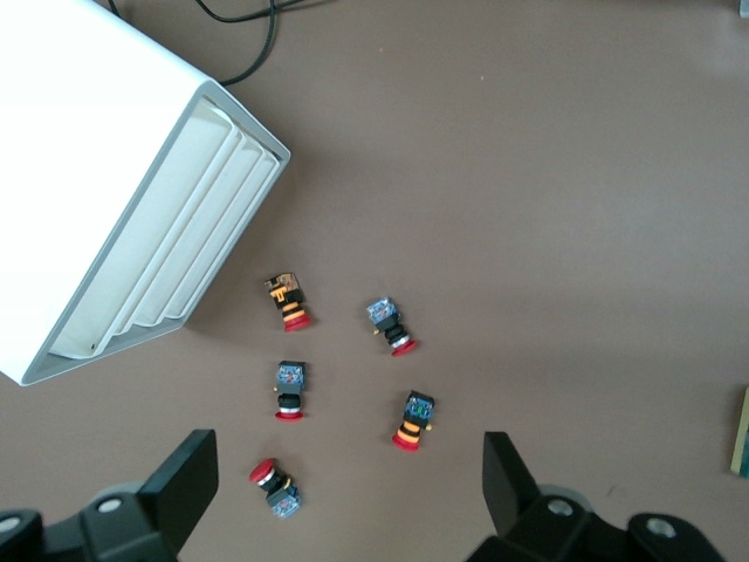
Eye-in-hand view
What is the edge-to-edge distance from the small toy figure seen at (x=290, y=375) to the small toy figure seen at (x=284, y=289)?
4 centimetres

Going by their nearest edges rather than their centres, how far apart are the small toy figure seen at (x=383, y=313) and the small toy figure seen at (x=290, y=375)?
10 centimetres

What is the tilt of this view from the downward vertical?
4°

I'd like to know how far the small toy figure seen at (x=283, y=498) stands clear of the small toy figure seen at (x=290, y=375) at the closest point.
6 centimetres

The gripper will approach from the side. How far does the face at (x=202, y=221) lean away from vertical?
2°

